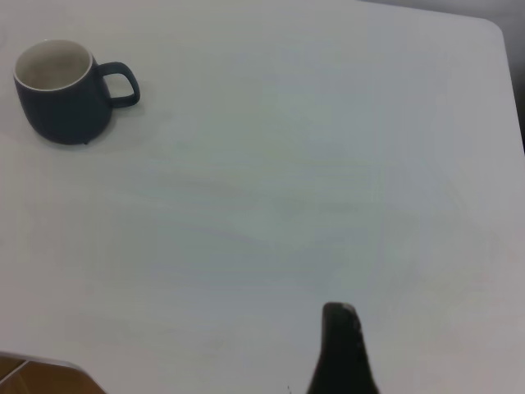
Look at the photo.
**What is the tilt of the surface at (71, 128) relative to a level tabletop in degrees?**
88

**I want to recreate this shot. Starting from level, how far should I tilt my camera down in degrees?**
58

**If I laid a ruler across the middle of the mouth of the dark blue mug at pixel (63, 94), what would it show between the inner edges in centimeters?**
7

